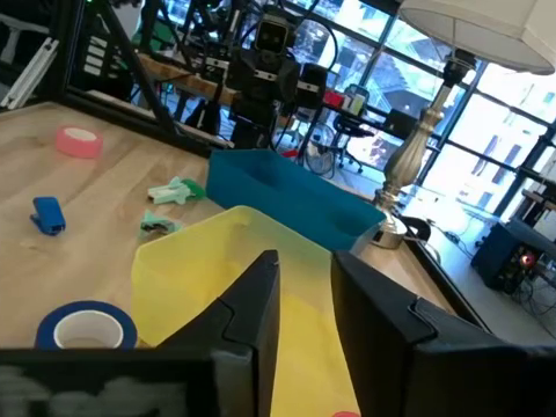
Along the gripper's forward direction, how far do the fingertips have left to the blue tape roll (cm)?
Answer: The blue tape roll is 12.3 centimeters ahead.
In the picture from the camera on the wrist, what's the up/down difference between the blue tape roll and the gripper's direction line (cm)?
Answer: You need 10.5 centimeters down.
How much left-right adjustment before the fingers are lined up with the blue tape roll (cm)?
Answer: Something like 15.1 centimeters to the left.
